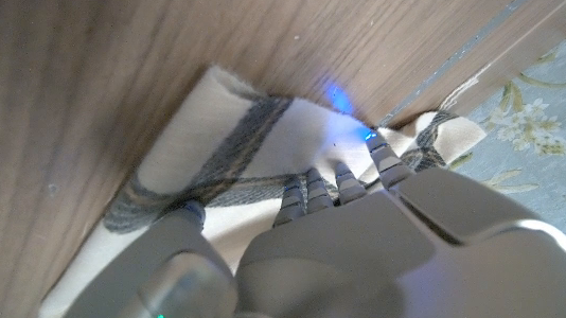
pixel (108, 73) range from camera: 79 mm
estimated depth of pixel (145, 141): 107 mm
pixel (78, 163) camera depth: 99 mm
pixel (251, 39) camera depth: 93 mm
pixel (540, 95) z distance from camera: 344 mm
d_depth(pixel (144, 171), pixel (93, 87)): 30 mm
